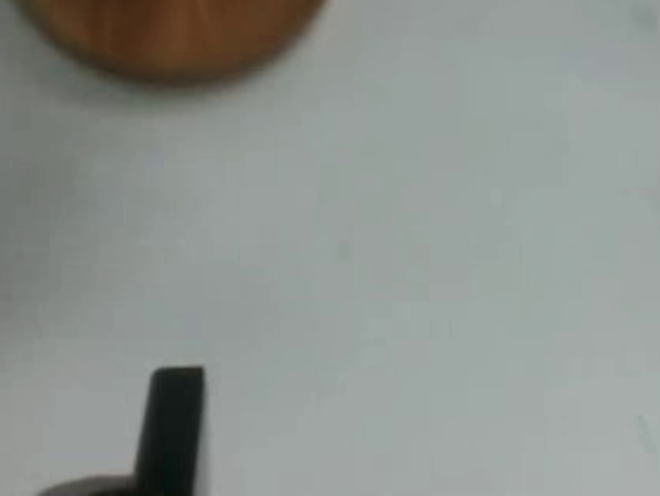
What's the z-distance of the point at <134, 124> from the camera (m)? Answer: I'd estimate 0.566 metres.
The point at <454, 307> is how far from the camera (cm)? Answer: Approximately 53.8 centimetres.
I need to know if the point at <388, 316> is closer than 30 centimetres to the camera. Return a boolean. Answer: false
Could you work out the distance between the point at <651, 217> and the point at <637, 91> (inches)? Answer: approx 2.4 inches
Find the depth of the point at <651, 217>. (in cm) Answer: 56.5 centimetres or so.
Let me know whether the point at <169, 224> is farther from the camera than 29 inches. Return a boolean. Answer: false
